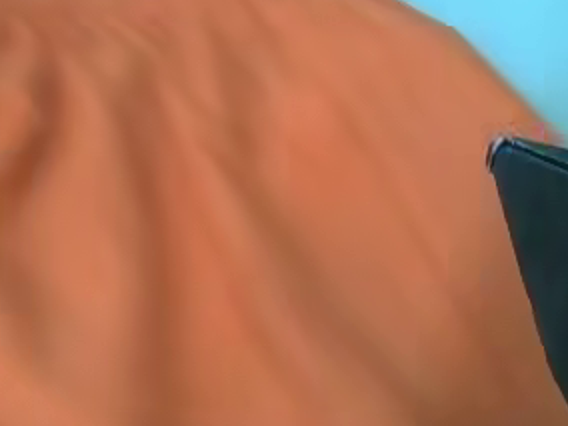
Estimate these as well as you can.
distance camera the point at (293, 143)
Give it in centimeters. Around 23.0 cm.
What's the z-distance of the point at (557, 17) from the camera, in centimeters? The point at (557, 17) sits about 24.5 cm away.
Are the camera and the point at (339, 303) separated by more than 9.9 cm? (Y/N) Y.
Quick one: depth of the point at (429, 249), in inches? I'd say 8.2 in.
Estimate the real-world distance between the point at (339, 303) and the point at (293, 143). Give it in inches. Looks like 2.0 in.
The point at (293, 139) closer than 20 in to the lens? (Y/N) Y.
